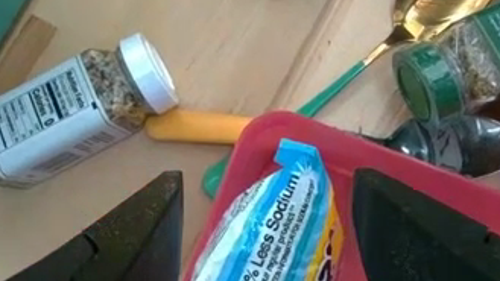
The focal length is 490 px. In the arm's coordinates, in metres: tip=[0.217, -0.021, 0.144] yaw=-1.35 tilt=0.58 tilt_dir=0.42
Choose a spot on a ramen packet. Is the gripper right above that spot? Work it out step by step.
Ramen packet: at (256, 266)
Spot straight below the gripper: (276, 196)
Offset right in the picture ≈ -0.007 m
Offset up in the picture ≈ -0.022 m
Picture right, in the arm's axes = (cos(yaw), sin(yaw)) = (cos(-1.35), sin(-1.35)) = (0.219, -0.976)
Picture up, in the arm's axes = (-sin(yaw), cos(yaw)) = (0.976, 0.219)
Move = offset right * picture right + offset up * picture up = -0.007 * (0.219, -0.976) + (-0.022) * (0.976, 0.219) = (-0.023, 0.002) m
Goal = tip + move = (0.217, -0.021) + (-0.023, 0.002) = (0.194, -0.019) m
Length of the move = sqrt((-0.023)^2 + 0.002^2) = 0.023 m
Lined up (within 0.02 m)? 0.023 >= 0.02, so no
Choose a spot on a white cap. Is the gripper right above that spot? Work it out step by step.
White cap: at (148, 75)
Spot straight below the gripper: (276, 196)
Offset right in the picture ≈ -0.066 m
Offset up in the picture ≈ 0.063 m
Picture right, in the arm's axes = (cos(yaw), sin(yaw)) = (cos(-1.35), sin(-1.35)) = (0.219, -0.976)
Picture up, in the arm's axes = (-sin(yaw), cos(yaw)) = (0.976, 0.219)
Move = offset right * picture right + offset up * picture up = -0.066 * (0.219, -0.976) + 0.063 * (0.976, 0.219) = (0.047, 0.078) m
Goal = tip + move = (0.217, -0.021) + (0.047, 0.078) = (0.264, 0.057) m
Length of the move = sqrt(0.047^2 + 0.078^2) = 0.091 m
Lined up (within 0.02 m)? 0.091 >= 0.02, so no
